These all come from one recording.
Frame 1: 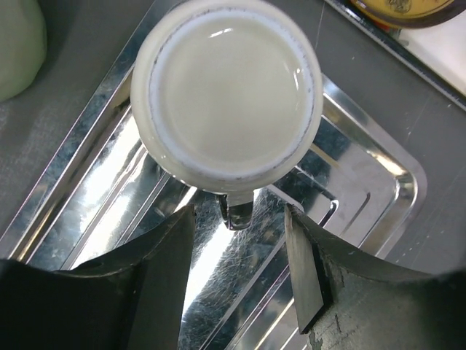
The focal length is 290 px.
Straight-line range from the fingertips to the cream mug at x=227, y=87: 6.5 cm.
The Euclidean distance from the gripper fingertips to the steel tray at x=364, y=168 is 13.6 cm.
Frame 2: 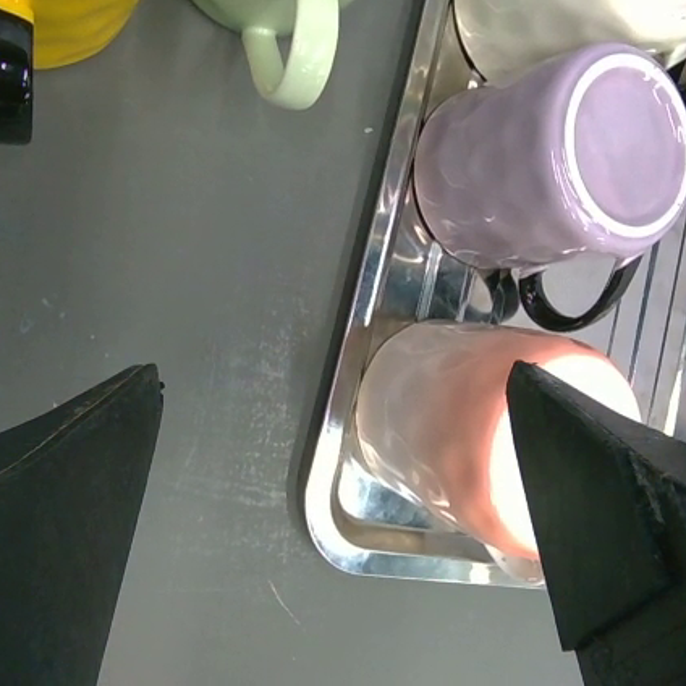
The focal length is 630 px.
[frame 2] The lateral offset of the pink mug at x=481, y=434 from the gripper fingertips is 5.1 cm right.
